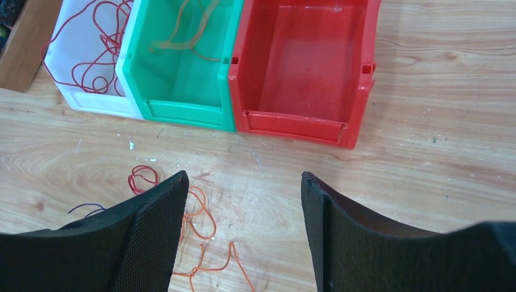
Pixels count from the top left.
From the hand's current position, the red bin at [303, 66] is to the right.
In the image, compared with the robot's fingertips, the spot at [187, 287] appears lower.
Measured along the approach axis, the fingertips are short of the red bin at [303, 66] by 0.181 meters.
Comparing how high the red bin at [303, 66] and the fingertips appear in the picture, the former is higher.
